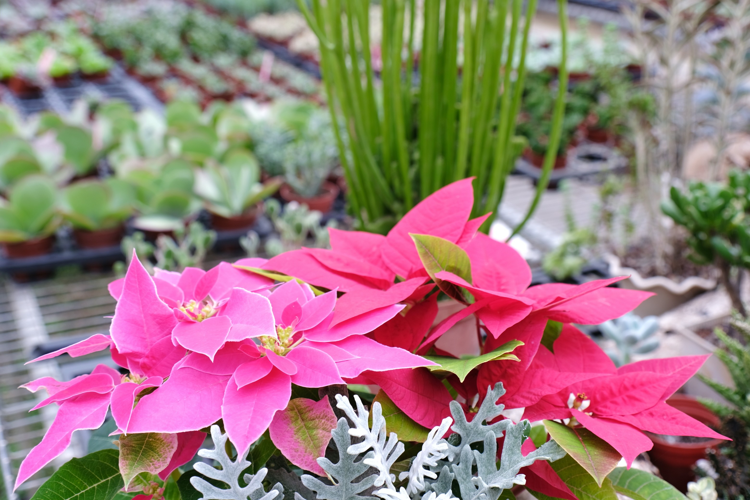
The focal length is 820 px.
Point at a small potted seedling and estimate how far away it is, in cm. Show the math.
Position in the image: (233, 190)
Edges: (224, 230), (243, 151)
Size in the image = sqrt((243 - 224)**2 + (230 - 151)**2) = 81 px
Real size ~ 14.4 cm
Distance from the camera = focal length * real size / size in the image = 820 * 14.4 / 81 = 145.8 cm
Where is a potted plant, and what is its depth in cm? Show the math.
Position in the image: (301, 153)
Edges: (284, 102), (320, 211)
Size in the image = sqrt((320 - 284)**2 + (211 - 102)**2) = 115 px
Real size ~ 22.8 cm
Distance from the camera = focal length * real size / size in the image = 820 * 22.8 / 115 = 162.6 cm
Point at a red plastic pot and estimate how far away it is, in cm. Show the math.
Position in the image: (681, 451)
Edges: (670, 483), (697, 400)
Size in the image = sqrt((697 - 670)**2 + (483 - 400)**2) = 87 px
Real size ~ 10.2 cm
Distance from the camera = focal length * real size / size in the image = 820 * 10.2 / 87 = 96.1 cm
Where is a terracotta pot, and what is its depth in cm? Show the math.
Position in the image: (659, 288)
Edges: (610, 274), (712, 289)
Size in the image = sqrt((712 - 610)**2 + (289 - 274)**2) = 103 px
Real size ~ 16.0 cm
Distance from the camera = focal length * real size / size in the image = 820 * 16.0 / 103 = 127.4 cm
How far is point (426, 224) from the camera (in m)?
0.765
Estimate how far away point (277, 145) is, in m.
1.666
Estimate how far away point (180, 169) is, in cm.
143.9
